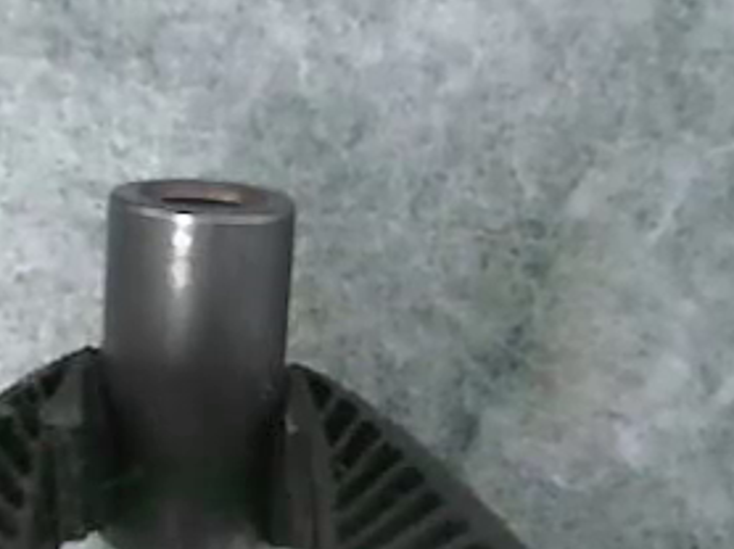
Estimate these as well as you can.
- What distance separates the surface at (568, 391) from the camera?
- 144 millimeters.
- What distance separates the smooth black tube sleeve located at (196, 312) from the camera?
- 113 millimeters.
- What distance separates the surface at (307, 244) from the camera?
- 141 millimeters.
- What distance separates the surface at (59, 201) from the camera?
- 138 millimeters.
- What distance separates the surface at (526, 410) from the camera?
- 144 millimeters.
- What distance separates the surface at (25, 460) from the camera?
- 107 millimeters.
